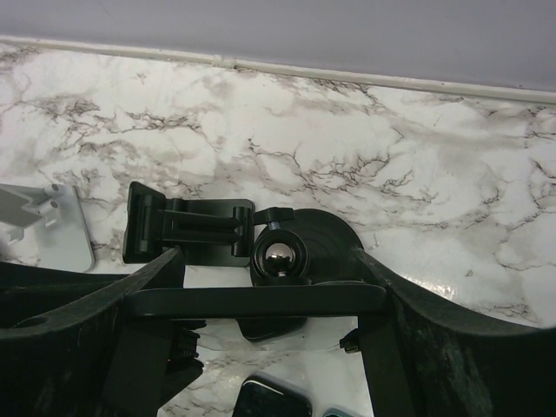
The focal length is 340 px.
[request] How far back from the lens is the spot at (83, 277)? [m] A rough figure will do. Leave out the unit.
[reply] 0.16
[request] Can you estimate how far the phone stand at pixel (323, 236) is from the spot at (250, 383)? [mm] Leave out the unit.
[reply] 158
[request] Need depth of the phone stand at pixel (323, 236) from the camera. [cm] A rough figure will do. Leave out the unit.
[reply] 33
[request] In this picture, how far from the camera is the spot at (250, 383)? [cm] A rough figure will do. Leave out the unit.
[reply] 33
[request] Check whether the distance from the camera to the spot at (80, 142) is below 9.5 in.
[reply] no
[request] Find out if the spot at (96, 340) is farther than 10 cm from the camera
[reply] no
